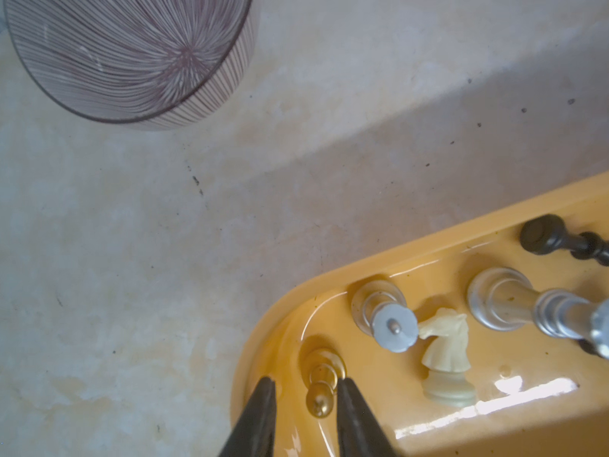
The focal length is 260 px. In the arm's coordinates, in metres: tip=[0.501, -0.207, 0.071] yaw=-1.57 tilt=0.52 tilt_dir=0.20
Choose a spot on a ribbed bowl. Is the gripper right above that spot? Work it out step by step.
Ribbed bowl: at (144, 64)
Spot straight below the gripper: (308, 337)
Gap right in the picture ≈ -0.092 m
Gap up in the picture ≈ 0.148 m
Picture right, in the arm's axes = (cos(yaw), sin(yaw)) = (cos(-1.57), sin(-1.57)) = (0.001, -1.000)
Picture up, in the arm's axes = (-sin(yaw), cos(yaw)) = (1.000, 0.001)
Move = gap right × picture right + gap up × picture up = -0.092 × (0.001, -1.000) + 0.148 × (1.000, 0.001) = (0.148, 0.092) m
New position = tip + move = (0.501, -0.207) + (0.148, 0.092) = (0.649, -0.115) m
Length of the move = √(0.148² + 0.092²) = 0.174 m
Lined up (within 0.02 m)? 0.174 ≥ 0.02, so no
